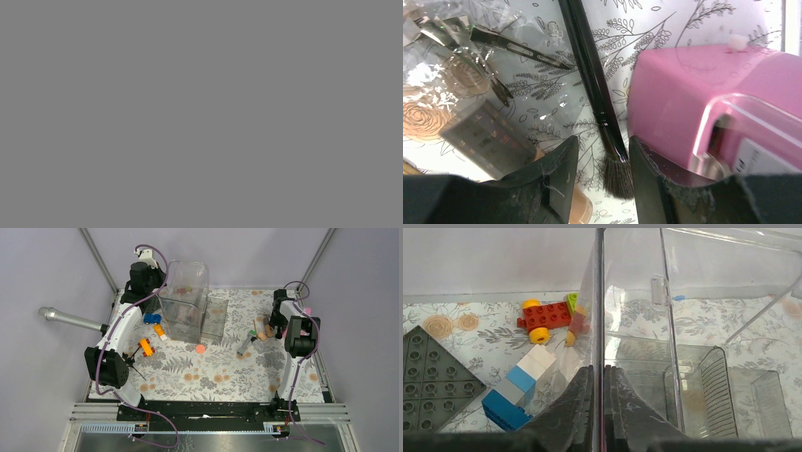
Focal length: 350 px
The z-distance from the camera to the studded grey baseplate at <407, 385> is 42.4 cm.
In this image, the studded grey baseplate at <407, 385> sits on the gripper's left.
